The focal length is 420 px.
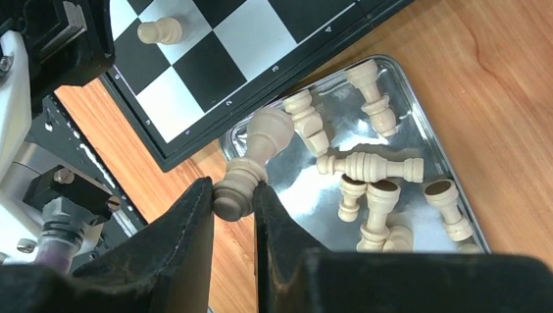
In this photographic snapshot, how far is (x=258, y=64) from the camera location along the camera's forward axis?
0.232m

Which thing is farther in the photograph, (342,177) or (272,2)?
(342,177)

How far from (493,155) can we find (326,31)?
111mm

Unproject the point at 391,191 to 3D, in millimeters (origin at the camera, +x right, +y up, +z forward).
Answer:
(63, -19, 236)

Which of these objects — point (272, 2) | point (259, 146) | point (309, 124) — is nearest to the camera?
point (259, 146)

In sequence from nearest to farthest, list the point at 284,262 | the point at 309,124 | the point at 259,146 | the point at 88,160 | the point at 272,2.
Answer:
the point at 284,262 → the point at 259,146 → the point at 272,2 → the point at 309,124 → the point at 88,160

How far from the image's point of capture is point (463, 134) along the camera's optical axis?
232 millimetres

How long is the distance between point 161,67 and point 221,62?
4.1 centimetres

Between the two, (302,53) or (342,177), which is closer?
(302,53)

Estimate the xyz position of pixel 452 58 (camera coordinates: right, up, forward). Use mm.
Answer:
(91, 51, 222)

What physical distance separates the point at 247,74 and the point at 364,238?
4.66 inches

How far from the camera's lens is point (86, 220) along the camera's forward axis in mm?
133

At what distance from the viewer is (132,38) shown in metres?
0.252

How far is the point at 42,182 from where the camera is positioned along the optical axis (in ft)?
0.408

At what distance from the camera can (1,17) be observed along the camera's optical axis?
122mm

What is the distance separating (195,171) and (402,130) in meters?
0.140

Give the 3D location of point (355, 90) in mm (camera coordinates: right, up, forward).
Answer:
(44, 37, 236)

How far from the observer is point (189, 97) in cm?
25.3

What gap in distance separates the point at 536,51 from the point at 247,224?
0.196 meters

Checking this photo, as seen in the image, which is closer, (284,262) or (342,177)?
(284,262)

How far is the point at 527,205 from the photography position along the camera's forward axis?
0.234 meters

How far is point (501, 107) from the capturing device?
0.222 m

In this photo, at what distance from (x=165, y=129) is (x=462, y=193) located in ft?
0.583
